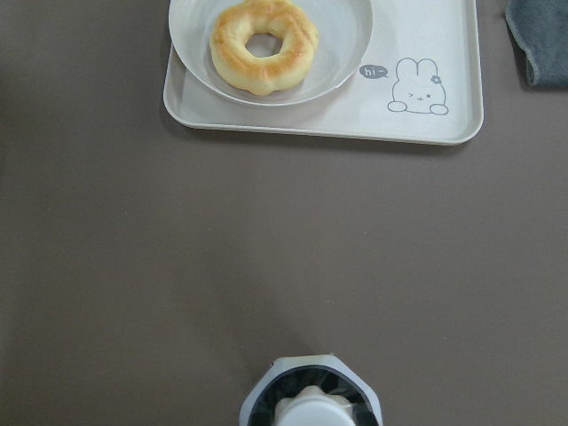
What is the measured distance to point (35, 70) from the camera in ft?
1.355

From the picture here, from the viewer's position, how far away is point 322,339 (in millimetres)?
349

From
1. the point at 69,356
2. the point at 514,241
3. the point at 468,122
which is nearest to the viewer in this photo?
the point at 69,356

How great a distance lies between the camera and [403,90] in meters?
0.411

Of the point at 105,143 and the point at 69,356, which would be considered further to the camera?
the point at 105,143

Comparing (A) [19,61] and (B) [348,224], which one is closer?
(B) [348,224]

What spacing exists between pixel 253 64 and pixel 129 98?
0.129 metres

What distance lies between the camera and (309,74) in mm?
410

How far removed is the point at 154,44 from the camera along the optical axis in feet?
1.387

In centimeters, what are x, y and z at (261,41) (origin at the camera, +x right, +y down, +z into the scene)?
(-2.3, -17.5, 41.5)

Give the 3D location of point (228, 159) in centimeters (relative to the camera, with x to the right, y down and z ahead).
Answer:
(-5.3, -5.3, 39.1)

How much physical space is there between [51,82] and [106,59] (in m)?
0.059

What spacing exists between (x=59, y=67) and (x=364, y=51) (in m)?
0.304

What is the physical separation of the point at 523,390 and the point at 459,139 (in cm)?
22.6

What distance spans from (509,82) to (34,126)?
47.3 cm

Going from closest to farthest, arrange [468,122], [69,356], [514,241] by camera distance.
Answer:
1. [69,356]
2. [514,241]
3. [468,122]

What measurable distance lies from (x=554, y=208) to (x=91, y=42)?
1.580ft

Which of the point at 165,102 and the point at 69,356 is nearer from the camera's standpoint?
the point at 69,356

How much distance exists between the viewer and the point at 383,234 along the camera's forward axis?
1.225 feet

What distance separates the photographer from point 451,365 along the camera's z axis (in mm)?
345

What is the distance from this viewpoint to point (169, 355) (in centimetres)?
34.4

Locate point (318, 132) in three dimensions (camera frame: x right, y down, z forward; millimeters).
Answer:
(32, -78, 389)

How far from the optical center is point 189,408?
33.3 centimetres
